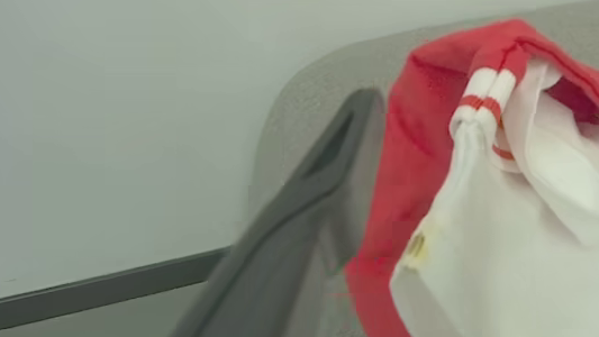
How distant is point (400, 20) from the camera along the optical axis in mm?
480

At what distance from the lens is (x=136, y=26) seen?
479 mm

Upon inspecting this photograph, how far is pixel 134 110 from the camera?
544mm

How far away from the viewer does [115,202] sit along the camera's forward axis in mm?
635

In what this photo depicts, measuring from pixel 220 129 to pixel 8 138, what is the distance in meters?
0.171

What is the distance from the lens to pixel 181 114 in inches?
21.66

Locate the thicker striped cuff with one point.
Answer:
[482, 98]

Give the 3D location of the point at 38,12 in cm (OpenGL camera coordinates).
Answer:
(-19.0, 11.9, -46.7)

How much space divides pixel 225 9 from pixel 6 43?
6.41 inches

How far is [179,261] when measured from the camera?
67.2 centimetres

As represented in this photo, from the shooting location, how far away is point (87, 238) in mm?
668

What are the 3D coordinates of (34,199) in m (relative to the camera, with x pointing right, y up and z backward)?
(-0.242, -0.025, -0.620)

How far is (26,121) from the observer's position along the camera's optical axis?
0.547m
